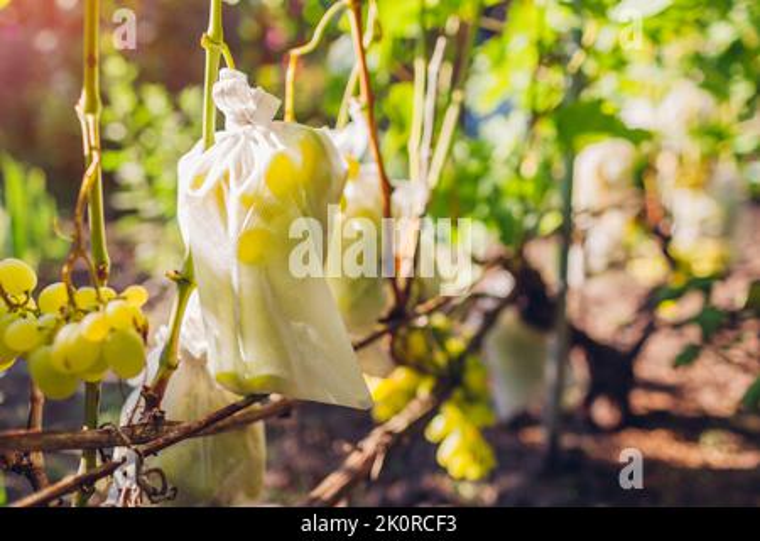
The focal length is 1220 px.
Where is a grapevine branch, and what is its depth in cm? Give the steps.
Pixel: (151, 450)
Edges: (12, 504), (286, 399)
Apparent size = √((286 − 12)² + (504 − 399)²) = 293 px
True size ≈ 21.9 cm
Distance = focal length × true size / apparent size = 1220 × 21.9 / 293 = 91.2 cm
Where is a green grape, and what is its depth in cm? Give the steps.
Pixel: (49, 376)
Edges: (32, 354), (68, 396)
Apparent size = √((68 − 32)² + (396 − 354)²) = 55 px
True size ≈ 3.8 cm
Distance = focal length × true size / apparent size = 1220 × 3.8 / 55 = 84.3 cm
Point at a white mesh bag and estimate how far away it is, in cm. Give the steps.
Pixel: (264, 252)
Edges: (230, 70), (298, 398)
Apparent size = √((298 − 230)² + (398 − 70)²) = 335 px
True size ≈ 25.9 cm
Distance = focal length × true size / apparent size = 1220 × 25.9 / 335 = 94.3 cm
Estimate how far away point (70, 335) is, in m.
0.834
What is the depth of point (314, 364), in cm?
96.1
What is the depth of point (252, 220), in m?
0.930
